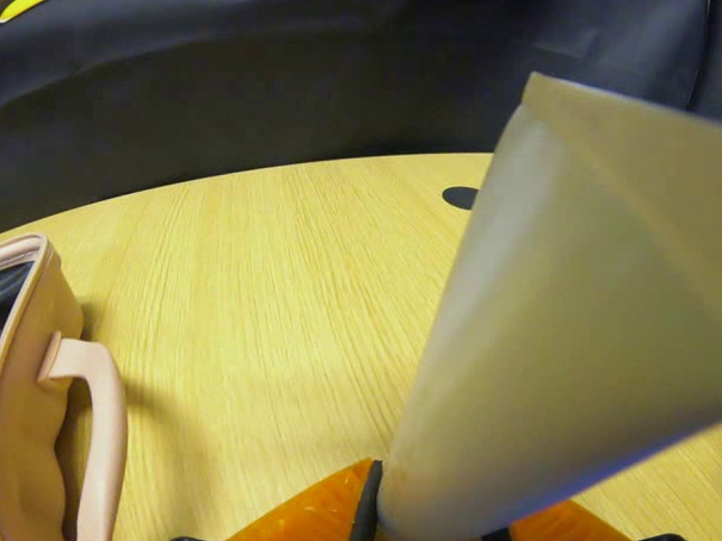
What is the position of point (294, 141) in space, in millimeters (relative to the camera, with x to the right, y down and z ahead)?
(-80, -166, 408)

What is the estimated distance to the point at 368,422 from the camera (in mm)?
172

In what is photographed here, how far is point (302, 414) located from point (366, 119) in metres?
0.370

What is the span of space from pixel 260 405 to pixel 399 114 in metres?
0.387

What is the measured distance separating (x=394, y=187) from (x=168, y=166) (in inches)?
9.94

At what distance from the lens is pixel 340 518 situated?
3.59 inches

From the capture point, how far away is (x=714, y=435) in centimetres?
13.7

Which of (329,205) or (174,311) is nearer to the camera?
(174,311)

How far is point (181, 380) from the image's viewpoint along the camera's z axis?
0.189 m

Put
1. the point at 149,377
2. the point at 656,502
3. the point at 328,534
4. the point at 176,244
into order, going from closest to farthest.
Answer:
the point at 328,534
the point at 656,502
the point at 149,377
the point at 176,244

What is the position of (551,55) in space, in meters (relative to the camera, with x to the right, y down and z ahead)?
(0.246, -0.361, 0.414)

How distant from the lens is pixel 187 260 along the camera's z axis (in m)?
0.281

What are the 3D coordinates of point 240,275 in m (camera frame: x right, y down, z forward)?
(-0.087, 0.003, 0.265)

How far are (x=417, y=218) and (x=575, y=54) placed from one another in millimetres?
407

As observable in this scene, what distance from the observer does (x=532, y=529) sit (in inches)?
2.88

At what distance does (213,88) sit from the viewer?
0.334m

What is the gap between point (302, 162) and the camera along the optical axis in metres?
0.434

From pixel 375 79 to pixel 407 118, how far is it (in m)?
0.072

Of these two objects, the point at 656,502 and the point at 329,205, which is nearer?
the point at 656,502

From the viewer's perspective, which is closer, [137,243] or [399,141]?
[137,243]

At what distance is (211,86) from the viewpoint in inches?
13.04

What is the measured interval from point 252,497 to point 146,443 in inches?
2.60

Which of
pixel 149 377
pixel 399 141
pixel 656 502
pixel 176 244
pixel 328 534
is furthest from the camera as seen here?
pixel 399 141
